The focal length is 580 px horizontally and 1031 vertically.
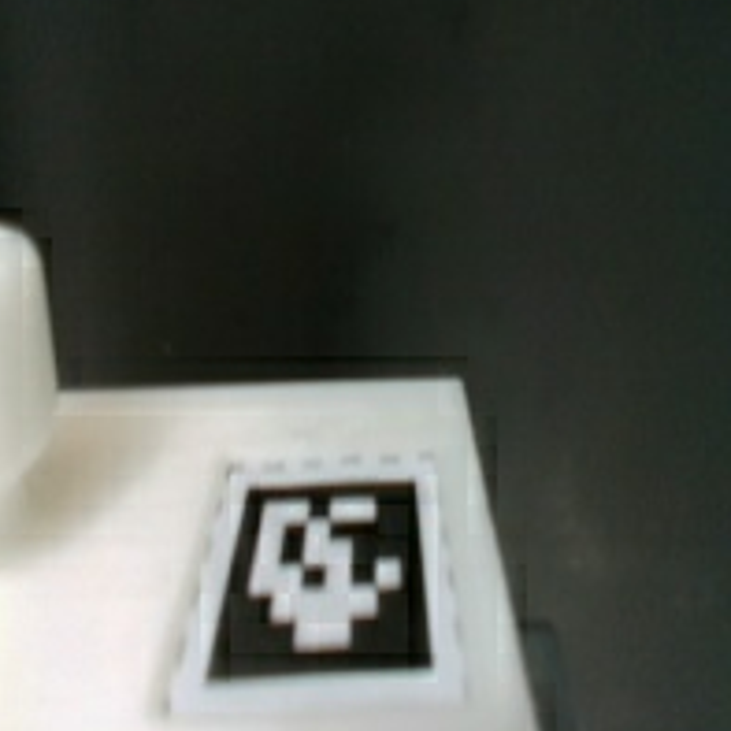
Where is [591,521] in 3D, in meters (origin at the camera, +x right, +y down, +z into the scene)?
(0.057, 0.022, 0.147)

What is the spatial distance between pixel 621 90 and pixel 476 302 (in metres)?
0.040

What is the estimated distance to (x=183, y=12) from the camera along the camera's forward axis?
123mm

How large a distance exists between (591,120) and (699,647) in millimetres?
87

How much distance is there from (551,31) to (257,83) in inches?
2.48

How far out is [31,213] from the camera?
131 millimetres

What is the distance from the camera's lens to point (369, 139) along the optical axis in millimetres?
128

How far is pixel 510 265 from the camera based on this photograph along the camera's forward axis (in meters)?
0.134

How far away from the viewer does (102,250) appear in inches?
5.24

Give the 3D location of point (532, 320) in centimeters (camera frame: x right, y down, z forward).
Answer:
(3.9, -0.6, 13.7)

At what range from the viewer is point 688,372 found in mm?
139

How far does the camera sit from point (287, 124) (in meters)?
0.128

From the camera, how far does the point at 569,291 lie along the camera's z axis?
5.33 inches

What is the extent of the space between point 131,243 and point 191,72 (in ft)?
0.085

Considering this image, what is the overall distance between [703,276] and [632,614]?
0.052 meters

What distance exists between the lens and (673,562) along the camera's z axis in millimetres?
150

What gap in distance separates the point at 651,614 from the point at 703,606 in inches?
0.54

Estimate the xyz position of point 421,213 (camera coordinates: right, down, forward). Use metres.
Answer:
(0.013, -0.019, 0.132)
